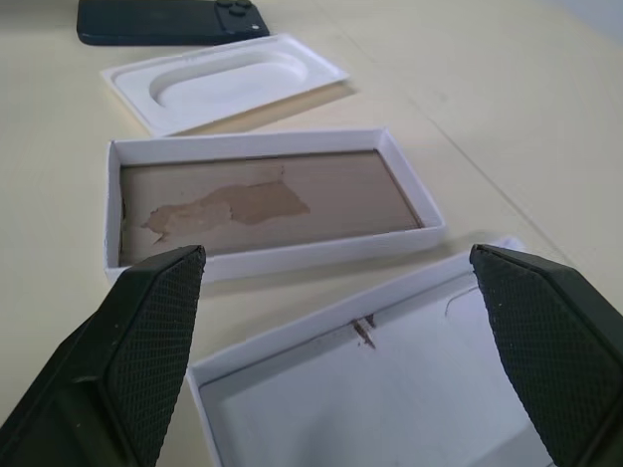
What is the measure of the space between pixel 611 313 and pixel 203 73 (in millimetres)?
320

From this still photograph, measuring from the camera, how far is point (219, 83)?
0.310 m

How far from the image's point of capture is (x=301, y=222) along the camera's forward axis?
8.90 inches

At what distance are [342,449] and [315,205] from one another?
0.132 m

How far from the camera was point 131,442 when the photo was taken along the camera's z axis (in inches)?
2.42

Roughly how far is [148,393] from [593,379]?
0.236 feet

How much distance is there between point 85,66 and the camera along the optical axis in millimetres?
302

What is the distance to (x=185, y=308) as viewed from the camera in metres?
0.086

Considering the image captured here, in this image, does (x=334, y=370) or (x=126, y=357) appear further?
(x=334, y=370)

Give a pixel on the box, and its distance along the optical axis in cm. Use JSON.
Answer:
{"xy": [259, 202], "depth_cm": 23.1}

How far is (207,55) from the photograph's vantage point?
0.329m

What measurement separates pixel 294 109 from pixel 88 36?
179 millimetres

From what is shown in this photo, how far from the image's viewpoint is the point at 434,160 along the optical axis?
0.931 feet

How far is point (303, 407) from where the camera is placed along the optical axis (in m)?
0.162

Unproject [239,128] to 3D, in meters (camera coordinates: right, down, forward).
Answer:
(-0.051, -0.074, 0.275)

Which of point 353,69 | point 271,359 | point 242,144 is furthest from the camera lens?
point 353,69

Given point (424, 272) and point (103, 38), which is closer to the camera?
point (424, 272)

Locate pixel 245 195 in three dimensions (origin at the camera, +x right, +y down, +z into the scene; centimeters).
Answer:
(-3.9, -2.2, 23.3)

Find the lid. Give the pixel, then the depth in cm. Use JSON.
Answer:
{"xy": [390, 392], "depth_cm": 17.2}
